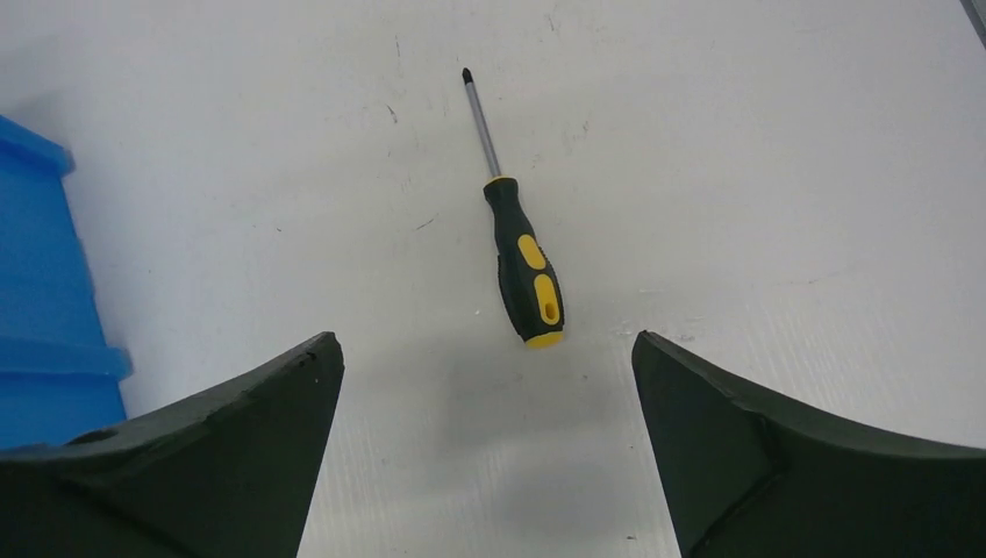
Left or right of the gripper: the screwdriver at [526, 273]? right
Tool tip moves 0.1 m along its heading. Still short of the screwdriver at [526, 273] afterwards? no
